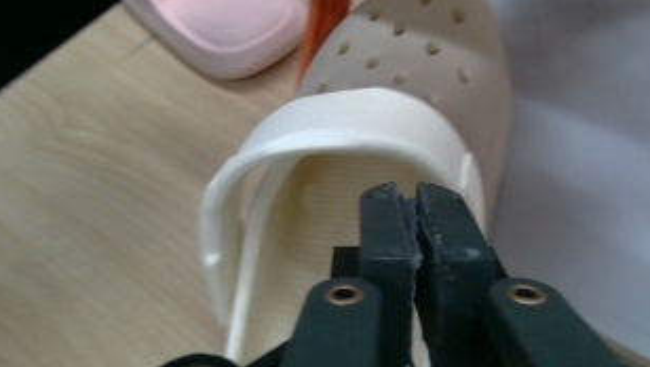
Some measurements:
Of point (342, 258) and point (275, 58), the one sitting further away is point (275, 58).
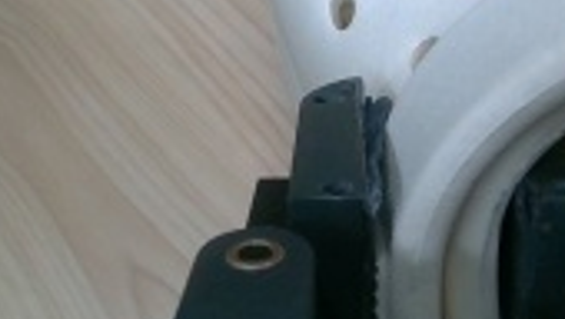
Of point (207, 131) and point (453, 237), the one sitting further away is point (207, 131).
